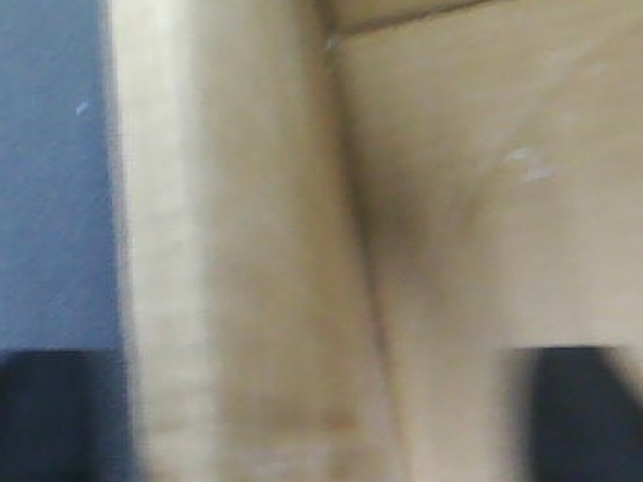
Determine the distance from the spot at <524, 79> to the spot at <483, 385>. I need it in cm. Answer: 9.8
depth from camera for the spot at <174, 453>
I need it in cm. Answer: 8.6
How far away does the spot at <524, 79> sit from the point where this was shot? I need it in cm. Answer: 28.9
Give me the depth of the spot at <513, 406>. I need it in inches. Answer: 10.0
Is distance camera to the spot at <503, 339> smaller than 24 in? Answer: yes
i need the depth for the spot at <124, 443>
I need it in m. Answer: 0.248
